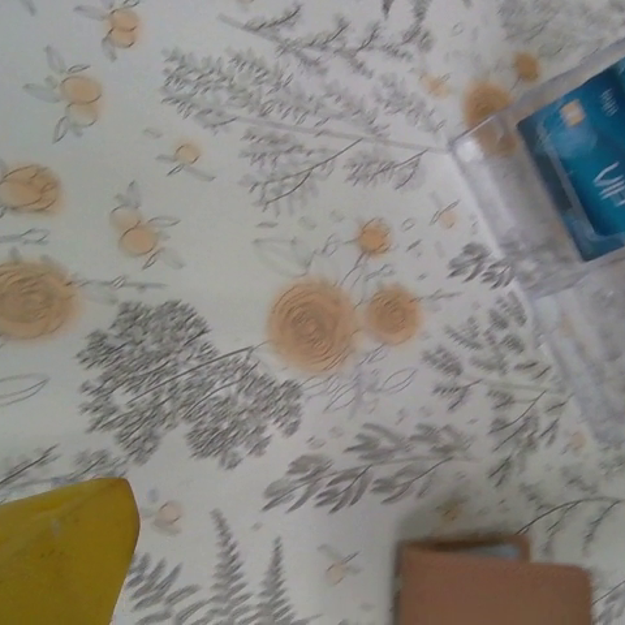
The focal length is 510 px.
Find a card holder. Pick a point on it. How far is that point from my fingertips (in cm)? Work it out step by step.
Where the fingertips would meet: pixel (387, 498), depth ≈ 9.4 cm
Card holder: pixel (453, 585), depth ≈ 20.7 cm
Forward = object depth - fingertip depth = 20.7 - 9.4 = 11.3 cm
Right of the fingertips ≈ 2.9 cm
Down from the fingertips ≈ 7.7 cm
Total distance = sqrt(forward^2 + right^2 + down^2) = sqrt(11.3^2 + 2.9^2 + 7.7^2) = 14.0 cm
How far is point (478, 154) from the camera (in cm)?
29.0
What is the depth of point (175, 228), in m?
0.201
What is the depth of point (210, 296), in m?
0.204
